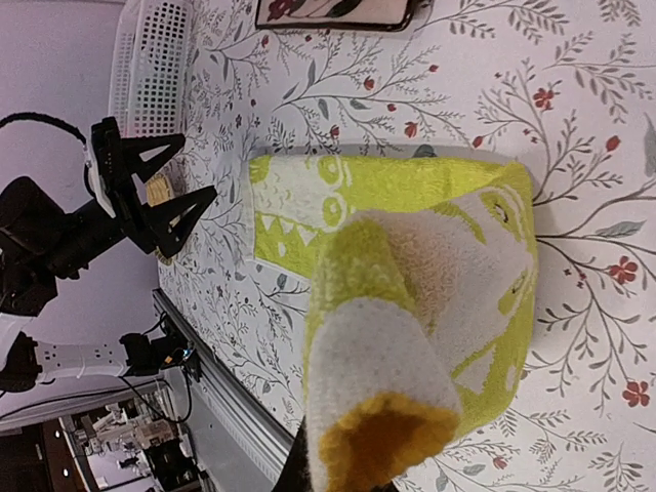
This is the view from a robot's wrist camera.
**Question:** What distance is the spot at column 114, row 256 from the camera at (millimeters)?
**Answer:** approx. 754 mm

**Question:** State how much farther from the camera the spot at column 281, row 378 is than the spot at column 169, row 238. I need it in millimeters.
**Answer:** approx. 85 mm

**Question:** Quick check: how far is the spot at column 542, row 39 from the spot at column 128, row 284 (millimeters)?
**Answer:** approx. 934 mm

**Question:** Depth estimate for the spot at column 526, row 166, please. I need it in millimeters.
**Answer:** approx. 179 mm

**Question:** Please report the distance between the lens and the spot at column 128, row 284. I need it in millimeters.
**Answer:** approx. 794 mm

